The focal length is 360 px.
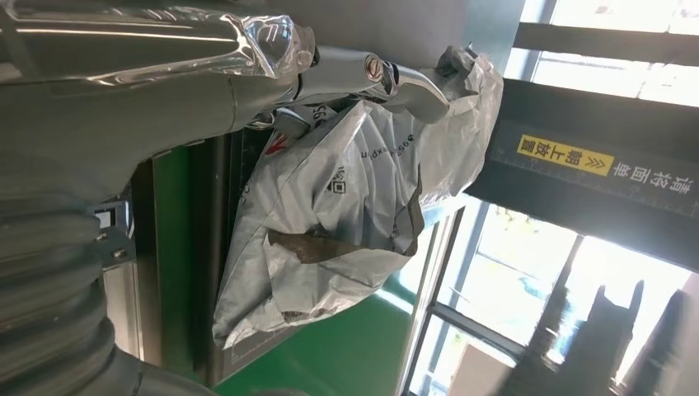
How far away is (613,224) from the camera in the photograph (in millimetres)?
340

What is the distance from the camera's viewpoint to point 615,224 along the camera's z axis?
0.339m

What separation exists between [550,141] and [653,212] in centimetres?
10.9

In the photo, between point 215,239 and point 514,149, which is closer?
point 215,239

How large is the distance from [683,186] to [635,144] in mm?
50

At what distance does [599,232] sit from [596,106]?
0.401ft

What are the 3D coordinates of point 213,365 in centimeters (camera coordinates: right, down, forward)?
(-11.3, 13.6, 29.3)

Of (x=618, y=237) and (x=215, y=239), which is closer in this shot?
(x=215, y=239)

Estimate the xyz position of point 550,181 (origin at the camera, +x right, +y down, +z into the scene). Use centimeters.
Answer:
(21.0, -2.0, 37.0)

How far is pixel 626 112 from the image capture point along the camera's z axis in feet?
1.046

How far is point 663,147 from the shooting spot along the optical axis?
0.305 meters

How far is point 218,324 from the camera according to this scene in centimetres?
27.4

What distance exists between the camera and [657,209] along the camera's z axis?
0.316m

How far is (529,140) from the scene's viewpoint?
14.78 inches

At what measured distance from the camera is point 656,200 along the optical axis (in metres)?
0.315

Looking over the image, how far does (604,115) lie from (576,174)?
5.9 centimetres
